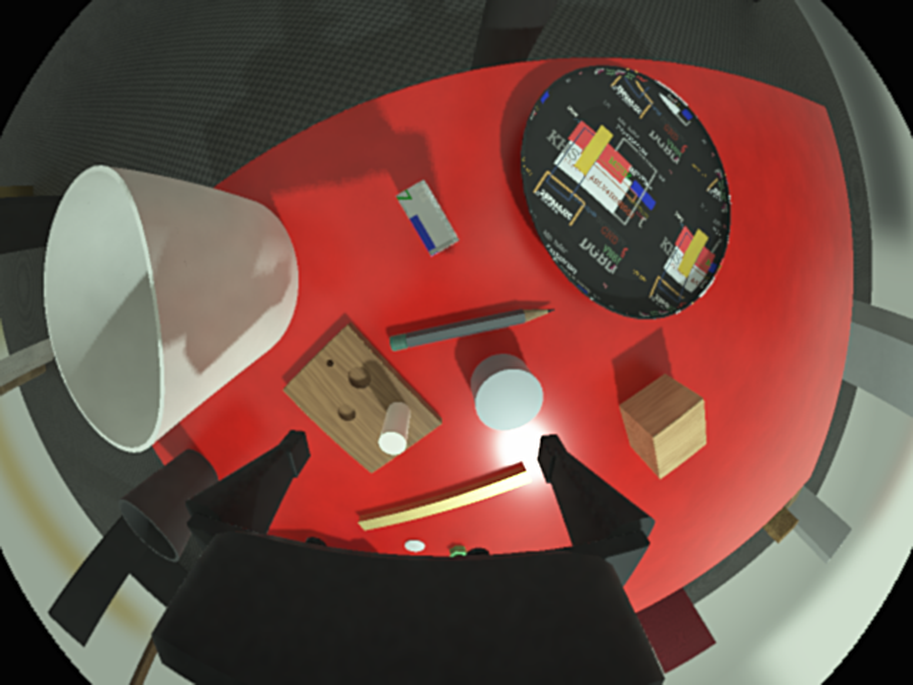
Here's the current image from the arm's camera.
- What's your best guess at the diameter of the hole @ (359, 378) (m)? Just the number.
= 0.017
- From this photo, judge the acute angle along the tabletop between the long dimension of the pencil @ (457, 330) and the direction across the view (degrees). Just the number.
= 11
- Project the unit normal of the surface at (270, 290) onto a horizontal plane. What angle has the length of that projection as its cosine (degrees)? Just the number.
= 2
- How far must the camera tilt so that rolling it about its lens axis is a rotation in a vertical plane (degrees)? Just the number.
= 73
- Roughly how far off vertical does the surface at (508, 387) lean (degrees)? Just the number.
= 90
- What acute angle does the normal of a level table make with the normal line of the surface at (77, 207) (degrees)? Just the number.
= 90
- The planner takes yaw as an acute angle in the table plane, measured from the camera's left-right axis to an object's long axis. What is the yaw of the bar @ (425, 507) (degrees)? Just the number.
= 22
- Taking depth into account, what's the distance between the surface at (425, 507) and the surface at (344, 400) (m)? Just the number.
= 0.118
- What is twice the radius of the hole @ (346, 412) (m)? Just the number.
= 0.014
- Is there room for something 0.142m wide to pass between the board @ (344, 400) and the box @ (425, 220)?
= no
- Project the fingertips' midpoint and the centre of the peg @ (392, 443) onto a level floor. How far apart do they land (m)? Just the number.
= 0.037
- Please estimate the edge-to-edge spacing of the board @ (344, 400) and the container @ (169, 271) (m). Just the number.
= 0.027
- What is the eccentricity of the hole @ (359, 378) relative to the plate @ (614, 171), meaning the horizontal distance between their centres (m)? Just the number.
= 0.240
